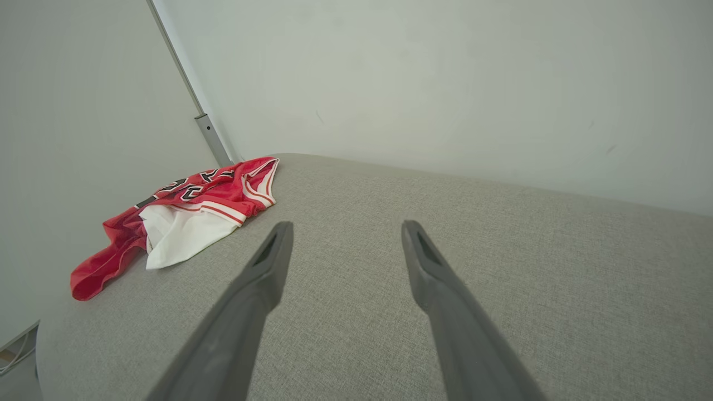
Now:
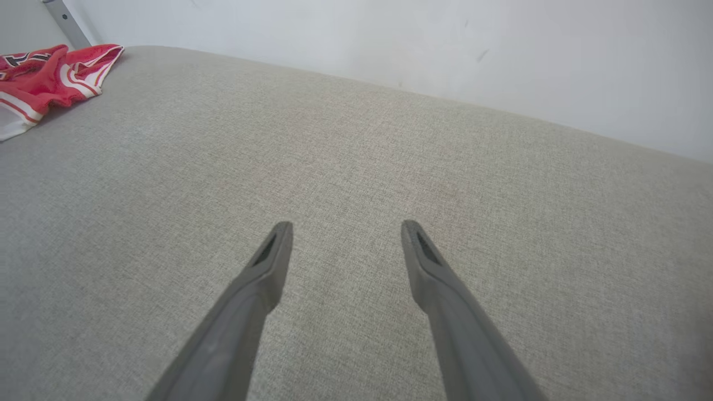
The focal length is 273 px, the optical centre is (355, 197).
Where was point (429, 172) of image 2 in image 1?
[637, 287]
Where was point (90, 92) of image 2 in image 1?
[268, 202]
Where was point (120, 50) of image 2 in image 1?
[276, 162]
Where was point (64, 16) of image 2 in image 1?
[208, 128]
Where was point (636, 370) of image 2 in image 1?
out of view
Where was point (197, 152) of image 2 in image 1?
[388, 264]
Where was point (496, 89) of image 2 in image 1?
[633, 176]
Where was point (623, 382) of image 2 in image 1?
out of view
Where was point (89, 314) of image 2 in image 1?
out of view
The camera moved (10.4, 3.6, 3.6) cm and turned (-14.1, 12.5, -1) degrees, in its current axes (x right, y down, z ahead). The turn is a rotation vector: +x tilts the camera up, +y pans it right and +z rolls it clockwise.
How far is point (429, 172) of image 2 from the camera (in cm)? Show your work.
Same point in image 1: (637, 287)
Lens distortion: too large to triangulate
Depth ~ 20.6 cm
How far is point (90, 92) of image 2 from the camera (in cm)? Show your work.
Same point in image 1: (268, 202)
Lens distortion: too large to triangulate
Depth ~ 29.6 cm
